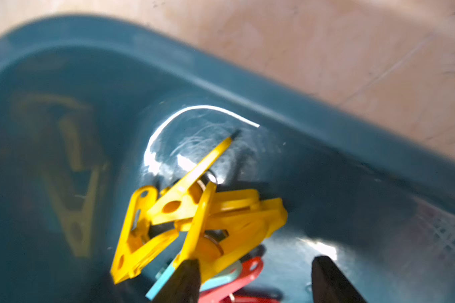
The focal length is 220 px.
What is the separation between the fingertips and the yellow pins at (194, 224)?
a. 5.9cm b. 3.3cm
b. 3.3cm
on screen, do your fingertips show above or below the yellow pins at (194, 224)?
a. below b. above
a. below
